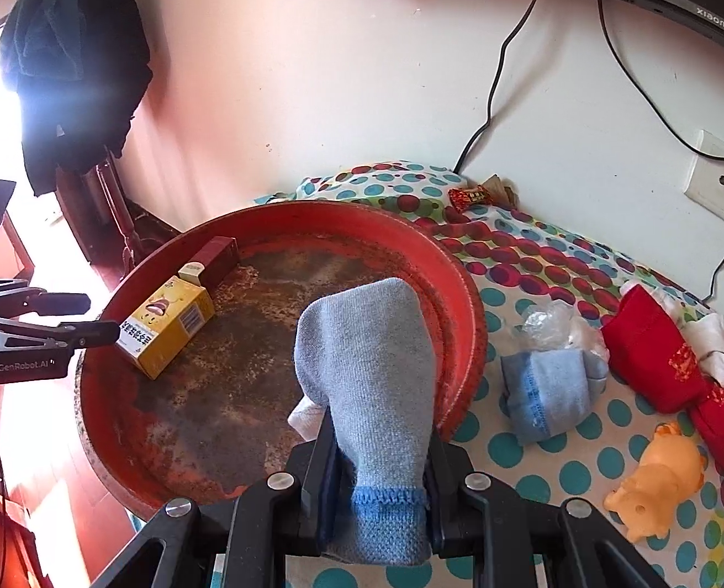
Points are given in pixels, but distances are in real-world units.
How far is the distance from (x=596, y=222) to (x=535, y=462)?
1.044 feet

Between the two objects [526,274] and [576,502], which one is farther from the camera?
[526,274]

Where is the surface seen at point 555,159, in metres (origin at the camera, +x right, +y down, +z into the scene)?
(0.229, -0.170, 0.342)

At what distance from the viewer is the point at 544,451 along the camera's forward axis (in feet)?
0.581

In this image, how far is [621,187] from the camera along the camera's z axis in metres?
0.298

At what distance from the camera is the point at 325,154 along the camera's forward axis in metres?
0.594

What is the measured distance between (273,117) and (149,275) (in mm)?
475

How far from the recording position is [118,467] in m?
0.157

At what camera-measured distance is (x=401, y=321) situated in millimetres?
110

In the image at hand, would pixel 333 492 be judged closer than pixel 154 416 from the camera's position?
Yes

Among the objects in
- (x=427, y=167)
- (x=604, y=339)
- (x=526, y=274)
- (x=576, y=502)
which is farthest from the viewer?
(x=427, y=167)

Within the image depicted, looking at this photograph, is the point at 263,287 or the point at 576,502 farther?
the point at 263,287

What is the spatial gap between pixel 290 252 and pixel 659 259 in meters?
0.439

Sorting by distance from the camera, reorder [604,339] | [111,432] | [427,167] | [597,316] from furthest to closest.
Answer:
[427,167] > [597,316] > [604,339] > [111,432]

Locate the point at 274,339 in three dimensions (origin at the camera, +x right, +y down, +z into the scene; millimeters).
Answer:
(-69, 35, 260)

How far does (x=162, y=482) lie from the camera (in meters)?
0.169

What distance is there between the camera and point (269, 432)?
20.0 centimetres

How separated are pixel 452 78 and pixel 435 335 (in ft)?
1.120

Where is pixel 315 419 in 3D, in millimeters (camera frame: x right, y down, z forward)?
(-25, 66, 170)

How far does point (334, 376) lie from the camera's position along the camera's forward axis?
9.7cm

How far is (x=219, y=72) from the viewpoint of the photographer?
0.643 m

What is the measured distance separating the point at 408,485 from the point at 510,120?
0.422 m

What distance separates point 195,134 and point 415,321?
104.9cm
